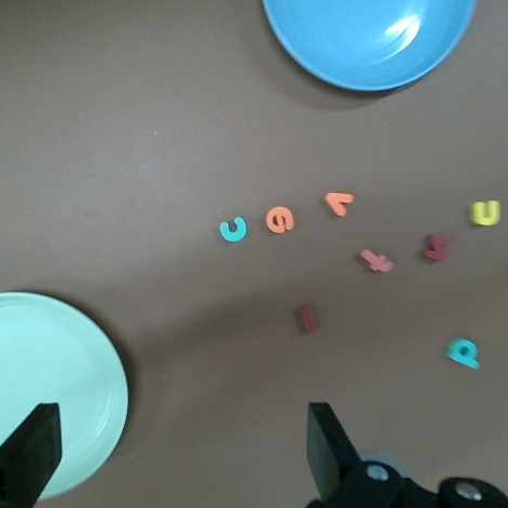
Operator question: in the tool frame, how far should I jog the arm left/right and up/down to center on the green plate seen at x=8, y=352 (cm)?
Left by 18.0 cm and down by 4.9 cm.
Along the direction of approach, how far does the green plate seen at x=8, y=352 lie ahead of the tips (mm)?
Approx. 220 mm.
